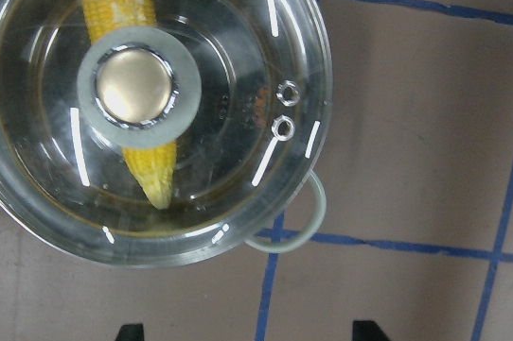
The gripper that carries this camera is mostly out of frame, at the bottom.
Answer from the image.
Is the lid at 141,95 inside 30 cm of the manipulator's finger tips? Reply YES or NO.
YES
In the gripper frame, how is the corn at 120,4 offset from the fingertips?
It's 77 mm to the left, 164 mm up and 164 mm forward.
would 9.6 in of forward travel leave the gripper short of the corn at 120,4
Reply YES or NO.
NO
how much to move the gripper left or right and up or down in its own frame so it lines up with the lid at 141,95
Aligning the claw with the lid at 141,95 in the gripper's own frame takes 48 mm to the left and 93 mm up.
